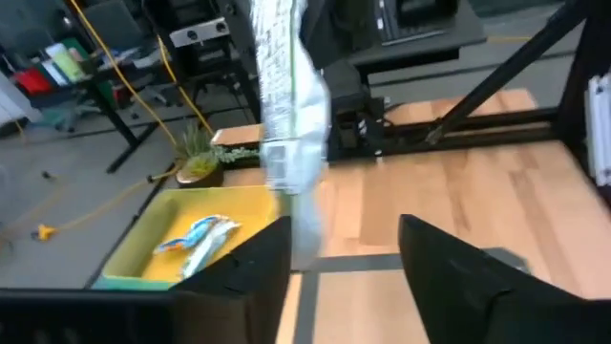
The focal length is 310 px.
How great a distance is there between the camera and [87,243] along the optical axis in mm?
2066

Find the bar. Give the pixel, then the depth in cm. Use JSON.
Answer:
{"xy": [285, 124], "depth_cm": 11.4}

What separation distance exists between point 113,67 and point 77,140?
6.839 feet

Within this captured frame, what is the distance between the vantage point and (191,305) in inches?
1.54

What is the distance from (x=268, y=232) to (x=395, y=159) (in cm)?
53.7

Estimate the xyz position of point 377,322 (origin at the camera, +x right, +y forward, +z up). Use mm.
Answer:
(86, 382, -182)

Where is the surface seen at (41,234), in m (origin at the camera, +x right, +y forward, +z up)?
(-1.926, 2.208, -0.427)

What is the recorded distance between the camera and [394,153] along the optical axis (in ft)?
1.961

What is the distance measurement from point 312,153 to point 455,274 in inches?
2.49

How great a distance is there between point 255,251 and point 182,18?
0.638ft

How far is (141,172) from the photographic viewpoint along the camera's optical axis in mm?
2587

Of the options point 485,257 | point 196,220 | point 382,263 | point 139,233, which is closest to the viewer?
point 485,257

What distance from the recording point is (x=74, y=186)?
8.882 feet

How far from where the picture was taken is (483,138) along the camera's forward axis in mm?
551

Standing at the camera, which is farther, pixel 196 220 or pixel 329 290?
pixel 196 220

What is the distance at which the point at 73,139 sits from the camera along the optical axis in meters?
3.603

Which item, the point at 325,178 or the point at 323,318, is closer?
the point at 323,318

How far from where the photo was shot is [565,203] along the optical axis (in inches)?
17.02
